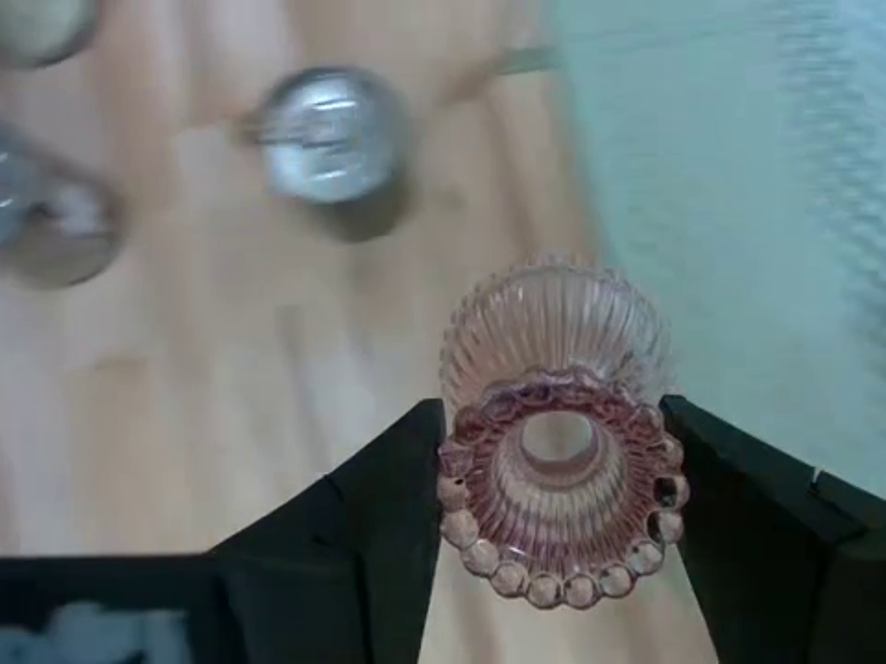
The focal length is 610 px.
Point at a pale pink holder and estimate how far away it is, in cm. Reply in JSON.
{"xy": [560, 526], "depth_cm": 9.8}
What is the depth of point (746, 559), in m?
0.077
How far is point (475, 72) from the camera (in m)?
0.413
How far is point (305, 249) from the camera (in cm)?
39.2
